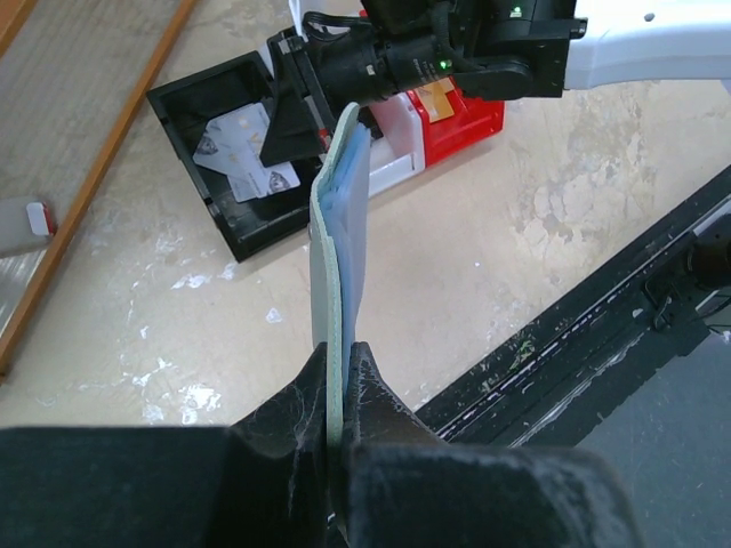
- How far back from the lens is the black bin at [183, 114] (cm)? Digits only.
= 47.6
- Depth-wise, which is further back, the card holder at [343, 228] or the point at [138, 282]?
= point at [138, 282]
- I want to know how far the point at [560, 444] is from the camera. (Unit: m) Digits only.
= 0.033
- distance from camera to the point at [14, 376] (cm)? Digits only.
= 43.0
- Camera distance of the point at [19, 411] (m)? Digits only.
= 0.427
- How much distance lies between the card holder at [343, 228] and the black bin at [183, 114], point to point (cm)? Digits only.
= 42.2
